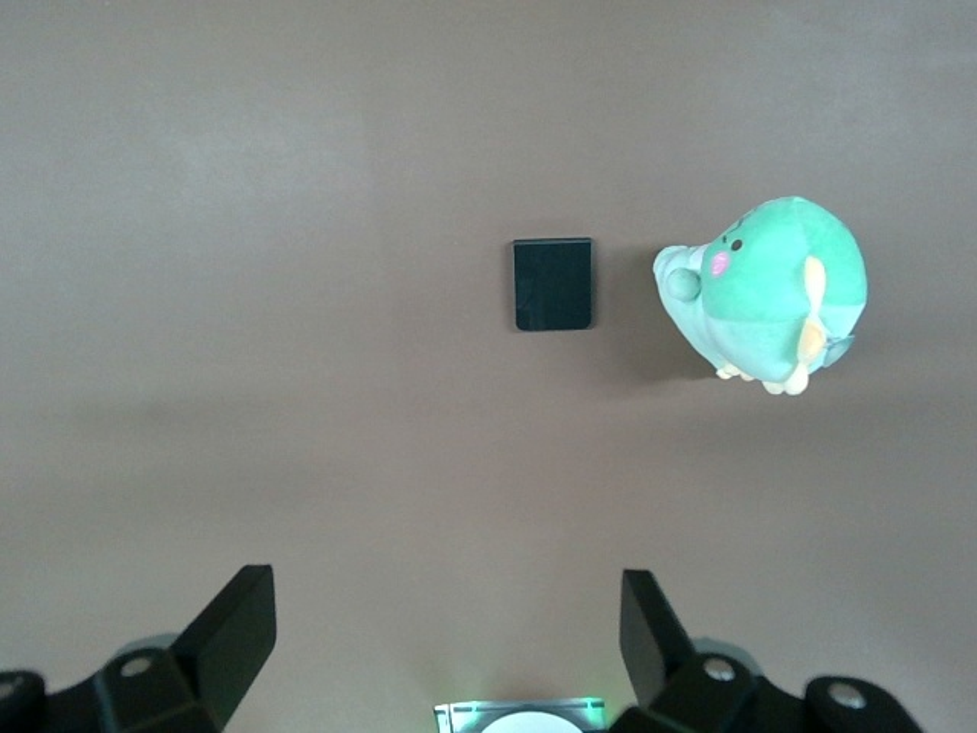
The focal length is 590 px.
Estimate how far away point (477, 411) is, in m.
0.593
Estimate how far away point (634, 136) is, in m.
0.521
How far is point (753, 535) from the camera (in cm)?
60.9
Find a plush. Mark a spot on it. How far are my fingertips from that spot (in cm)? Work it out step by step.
Where the fingertips would meet: at (453, 584), depth ≈ 16.4 cm
Plush: at (768, 298), depth ≈ 37.7 cm
Ahead = object depth - fingertip depth = 37.7 - 16.4 = 21.3 cm
Right of the fingertips ≈ 18.8 cm
Down from the fingertips ≈ -10.5 cm
Distance = √(ahead² + right² + down²) = √(21.3² + 18.8² + (-10.5)²) = 30.3 cm
